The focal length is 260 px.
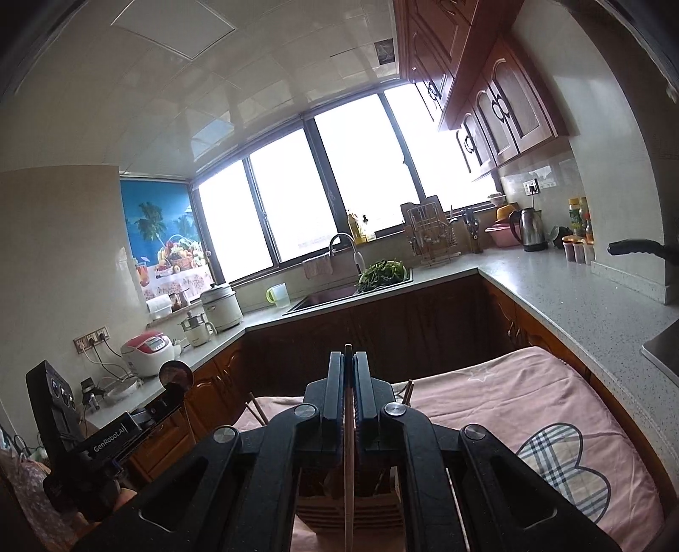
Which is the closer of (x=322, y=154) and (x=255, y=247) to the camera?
(x=322, y=154)

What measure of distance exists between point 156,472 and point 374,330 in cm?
132.9

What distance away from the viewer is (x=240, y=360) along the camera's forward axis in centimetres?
148.3

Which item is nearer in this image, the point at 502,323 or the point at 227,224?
the point at 502,323

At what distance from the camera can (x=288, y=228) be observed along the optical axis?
2.189m

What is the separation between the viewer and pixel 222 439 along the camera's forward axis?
0.062 meters

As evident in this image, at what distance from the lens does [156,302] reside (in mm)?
1515

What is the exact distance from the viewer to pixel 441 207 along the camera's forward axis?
1.590 m

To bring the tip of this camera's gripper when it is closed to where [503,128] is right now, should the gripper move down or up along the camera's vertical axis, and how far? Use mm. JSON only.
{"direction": "up", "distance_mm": 738}

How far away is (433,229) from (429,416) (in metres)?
1.332

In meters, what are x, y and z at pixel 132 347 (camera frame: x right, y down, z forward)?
(-1.108, 0.290, 1.002)

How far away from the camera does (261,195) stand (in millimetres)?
2170

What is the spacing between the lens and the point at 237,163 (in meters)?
2.125

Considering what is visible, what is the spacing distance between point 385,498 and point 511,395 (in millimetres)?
338

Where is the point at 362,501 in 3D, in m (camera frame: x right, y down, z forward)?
(0.019, 0.222, 0.211)

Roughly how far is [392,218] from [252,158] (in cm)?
141.0

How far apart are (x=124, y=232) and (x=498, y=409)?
2153 millimetres

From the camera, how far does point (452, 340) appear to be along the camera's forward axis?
4.300 ft

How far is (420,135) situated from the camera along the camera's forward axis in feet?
5.759

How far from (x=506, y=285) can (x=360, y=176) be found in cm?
151.7

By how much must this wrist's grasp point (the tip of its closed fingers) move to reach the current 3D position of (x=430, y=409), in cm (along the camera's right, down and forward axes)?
(17.0, 19.9, 33.5)

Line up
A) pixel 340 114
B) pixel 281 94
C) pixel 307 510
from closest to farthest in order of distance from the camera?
pixel 307 510
pixel 281 94
pixel 340 114

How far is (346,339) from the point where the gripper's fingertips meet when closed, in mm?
1339

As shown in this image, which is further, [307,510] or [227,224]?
[227,224]

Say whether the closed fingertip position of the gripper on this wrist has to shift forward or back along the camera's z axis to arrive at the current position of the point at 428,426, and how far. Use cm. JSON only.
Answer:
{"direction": "back", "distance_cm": 6.1}

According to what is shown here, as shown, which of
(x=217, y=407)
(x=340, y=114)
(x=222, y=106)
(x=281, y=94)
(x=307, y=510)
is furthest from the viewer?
(x=340, y=114)

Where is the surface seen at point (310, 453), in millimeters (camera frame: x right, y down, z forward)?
(-10, 48, 67)
